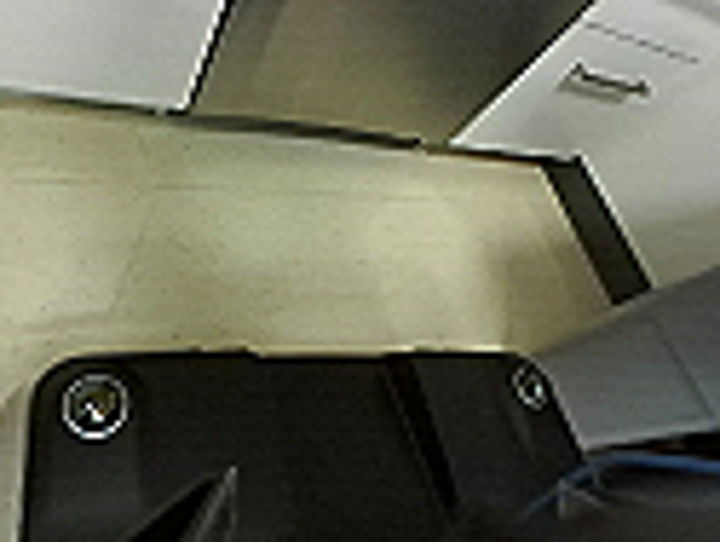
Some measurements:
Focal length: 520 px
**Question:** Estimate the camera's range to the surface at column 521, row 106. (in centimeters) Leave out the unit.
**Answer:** 126.7

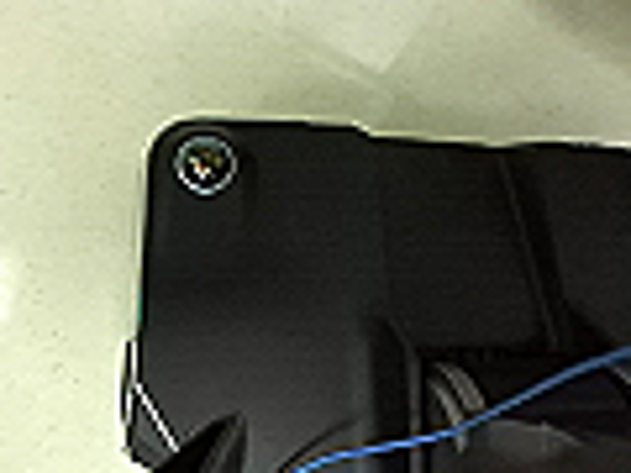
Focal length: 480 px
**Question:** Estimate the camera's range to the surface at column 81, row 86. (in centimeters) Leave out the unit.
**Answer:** 73.2

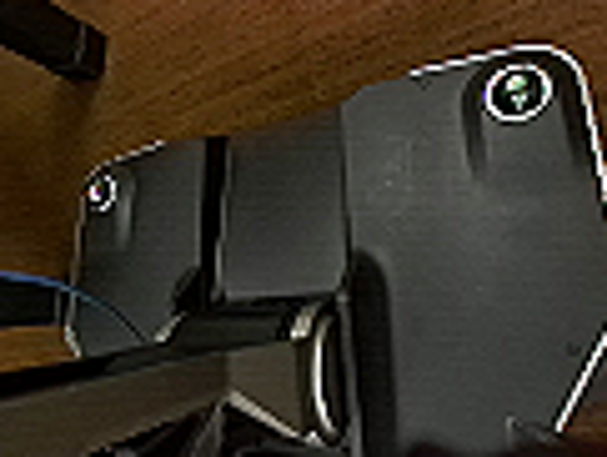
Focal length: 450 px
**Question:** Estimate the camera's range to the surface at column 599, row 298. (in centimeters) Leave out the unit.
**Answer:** 38.0

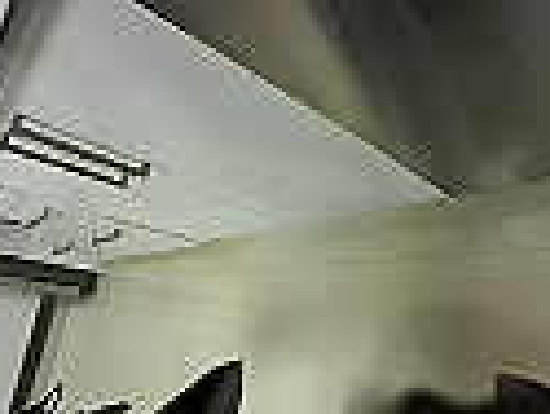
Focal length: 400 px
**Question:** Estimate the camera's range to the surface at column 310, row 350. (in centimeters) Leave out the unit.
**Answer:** 109.9

